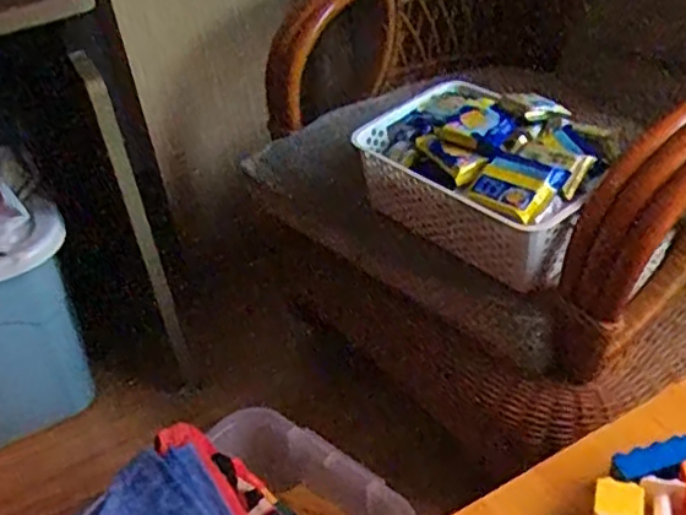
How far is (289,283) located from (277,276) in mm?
26

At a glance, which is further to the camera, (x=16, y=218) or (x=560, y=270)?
(x=16, y=218)

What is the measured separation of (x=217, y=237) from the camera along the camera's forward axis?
1292 millimetres

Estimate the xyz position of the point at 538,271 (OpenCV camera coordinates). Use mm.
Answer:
(222, 16, 821)

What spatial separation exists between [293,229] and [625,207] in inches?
25.69

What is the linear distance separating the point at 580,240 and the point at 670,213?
0.318ft

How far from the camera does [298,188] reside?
4.104 ft

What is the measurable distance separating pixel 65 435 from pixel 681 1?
128.5 cm

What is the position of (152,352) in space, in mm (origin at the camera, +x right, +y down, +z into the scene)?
(-340, 169, 1288)

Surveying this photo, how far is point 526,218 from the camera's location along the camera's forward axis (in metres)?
0.764

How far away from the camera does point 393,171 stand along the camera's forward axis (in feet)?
2.946

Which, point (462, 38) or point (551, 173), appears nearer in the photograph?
point (551, 173)

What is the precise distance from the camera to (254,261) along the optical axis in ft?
4.281

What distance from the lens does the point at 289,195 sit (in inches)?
49.49

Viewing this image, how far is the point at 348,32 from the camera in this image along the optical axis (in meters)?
1.276

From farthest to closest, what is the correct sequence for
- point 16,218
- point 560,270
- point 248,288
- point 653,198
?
point 248,288 → point 16,218 → point 560,270 → point 653,198

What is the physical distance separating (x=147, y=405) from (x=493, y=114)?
803mm

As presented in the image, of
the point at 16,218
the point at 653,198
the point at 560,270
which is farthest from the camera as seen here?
the point at 16,218

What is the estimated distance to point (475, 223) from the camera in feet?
2.745

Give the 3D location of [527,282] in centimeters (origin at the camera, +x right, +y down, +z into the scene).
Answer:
(21.2, 2.9, 82.8)

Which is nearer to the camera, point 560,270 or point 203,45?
point 560,270

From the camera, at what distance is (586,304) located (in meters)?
0.798

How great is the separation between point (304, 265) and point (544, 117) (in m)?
0.540
